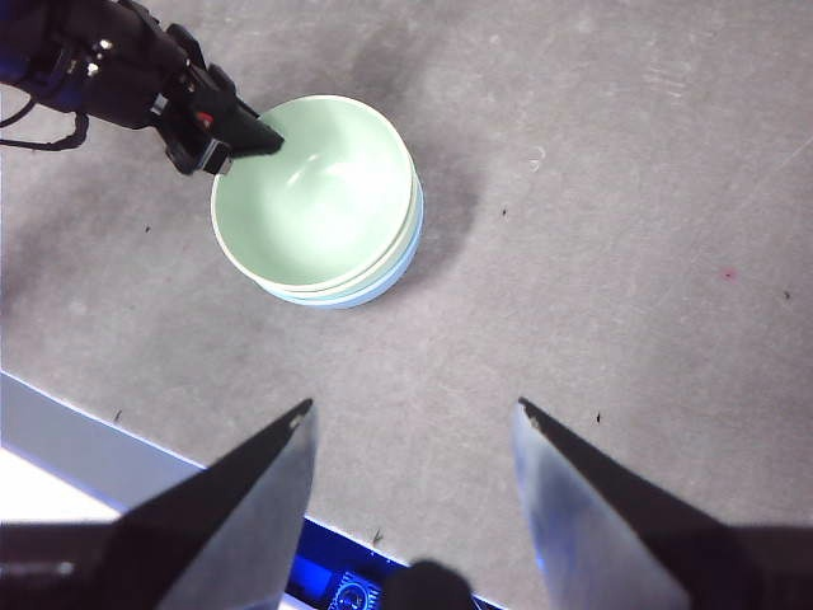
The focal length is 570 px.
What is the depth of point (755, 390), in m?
0.361
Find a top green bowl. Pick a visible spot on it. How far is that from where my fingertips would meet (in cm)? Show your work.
Where the fingertips would meet: at (416, 413), depth ~ 13.4 cm
Top green bowl: at (306, 216), depth ~ 43.2 cm
Forward = object depth - fingertip depth = 43.2 - 13.4 = 29.8 cm
Right of the fingertips ~ -8.3 cm
Down from the fingertips ~ -9.1 cm
Straight-line distance = sqrt(forward**2 + right**2 + down**2) = sqrt(29.8**2 + (-8.3)**2 + (-9.1)**2) = 32.2 cm
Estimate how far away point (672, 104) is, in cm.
44.0
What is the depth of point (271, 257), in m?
0.402
